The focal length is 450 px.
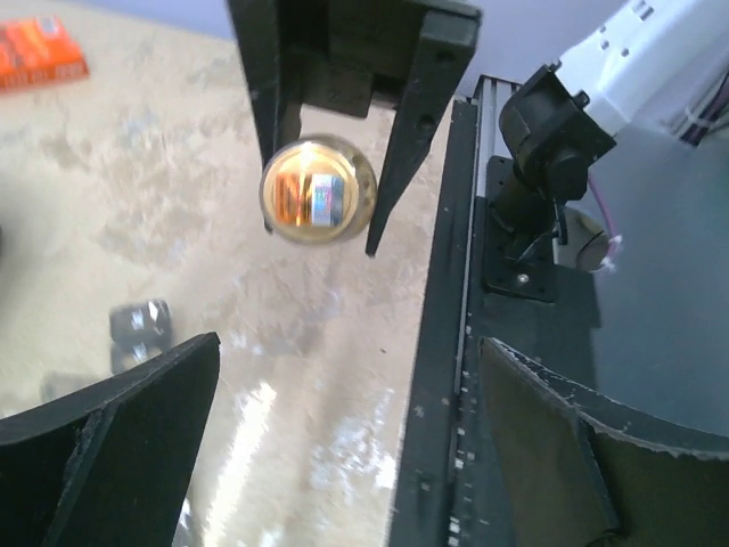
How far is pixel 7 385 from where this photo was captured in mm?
304

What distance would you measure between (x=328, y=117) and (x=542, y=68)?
0.268m

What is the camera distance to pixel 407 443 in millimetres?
323

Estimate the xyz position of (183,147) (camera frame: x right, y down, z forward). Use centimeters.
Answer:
(-20.3, -14.0, 47.6)

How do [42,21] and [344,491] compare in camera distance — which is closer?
[344,491]

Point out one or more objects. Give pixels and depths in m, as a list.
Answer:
- black rail (456, 342): 0.382 m
- bottle (319, 192): 0.165 m

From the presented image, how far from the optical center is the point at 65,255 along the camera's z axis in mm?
374

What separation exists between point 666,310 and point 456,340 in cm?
21.6

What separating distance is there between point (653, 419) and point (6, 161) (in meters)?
0.552

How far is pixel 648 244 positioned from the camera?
47.6cm

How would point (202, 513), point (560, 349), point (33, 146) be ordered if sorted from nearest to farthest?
point (202, 513) → point (560, 349) → point (33, 146)

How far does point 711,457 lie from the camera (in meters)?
0.054

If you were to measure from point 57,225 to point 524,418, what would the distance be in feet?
1.423

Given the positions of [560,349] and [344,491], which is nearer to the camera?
[344,491]

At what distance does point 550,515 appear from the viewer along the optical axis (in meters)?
0.092

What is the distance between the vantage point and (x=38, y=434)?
0.233 feet

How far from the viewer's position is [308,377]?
0.341 metres

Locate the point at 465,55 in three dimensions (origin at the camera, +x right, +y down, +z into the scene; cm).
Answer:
(3.6, -8.6, 17.1)
